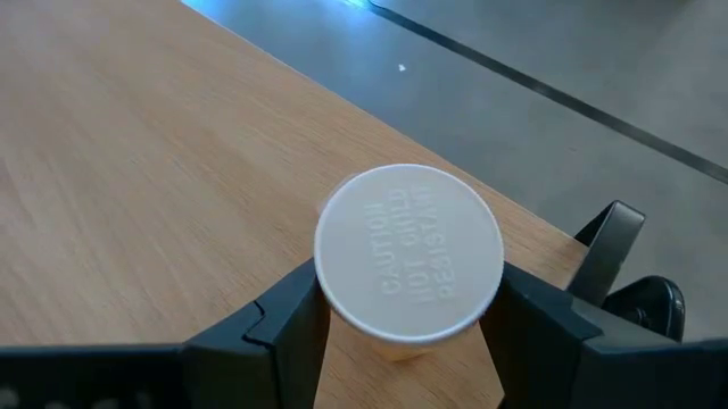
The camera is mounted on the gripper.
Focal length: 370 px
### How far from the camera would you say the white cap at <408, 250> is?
Around 82 millimetres.

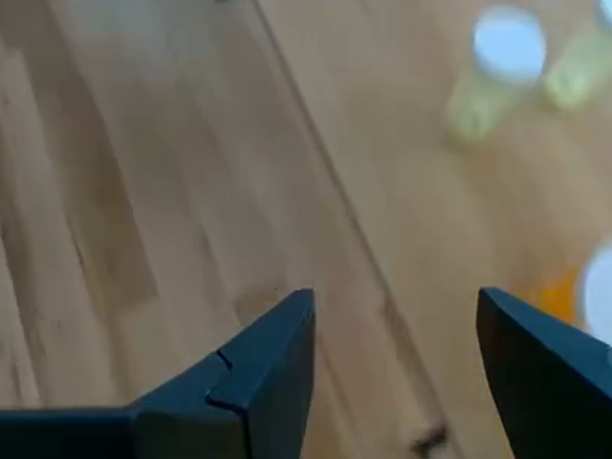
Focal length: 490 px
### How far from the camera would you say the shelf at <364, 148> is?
Around 216 millimetres.

